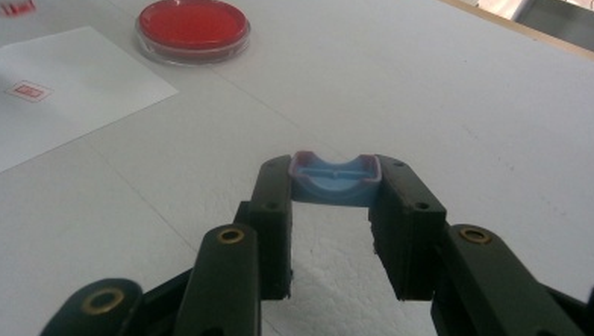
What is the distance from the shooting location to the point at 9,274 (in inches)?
4.80

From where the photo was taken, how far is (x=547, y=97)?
0.851 feet

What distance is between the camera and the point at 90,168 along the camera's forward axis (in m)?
0.157

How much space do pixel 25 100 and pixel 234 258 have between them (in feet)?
0.631

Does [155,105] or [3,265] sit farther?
[155,105]

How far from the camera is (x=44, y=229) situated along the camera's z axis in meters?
0.135

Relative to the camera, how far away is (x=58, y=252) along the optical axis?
12.9 centimetres

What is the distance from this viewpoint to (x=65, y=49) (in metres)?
0.219

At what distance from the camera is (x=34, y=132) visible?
0.168 metres

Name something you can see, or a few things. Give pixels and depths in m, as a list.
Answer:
- sheet (65, 90): 0.192 m
- red dish (193, 21): 0.240 m
- blue cap (334, 179): 0.083 m

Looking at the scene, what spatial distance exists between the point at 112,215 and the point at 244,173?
0.061 meters

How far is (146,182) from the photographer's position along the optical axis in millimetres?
156

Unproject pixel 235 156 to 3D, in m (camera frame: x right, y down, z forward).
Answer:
(-0.032, -0.006, 0.174)

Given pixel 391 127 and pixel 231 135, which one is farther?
pixel 391 127

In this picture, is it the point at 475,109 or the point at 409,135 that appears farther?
the point at 475,109

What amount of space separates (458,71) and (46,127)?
0.938ft

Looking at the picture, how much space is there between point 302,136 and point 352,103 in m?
0.051

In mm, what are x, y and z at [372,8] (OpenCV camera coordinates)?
(77, -163, 332)
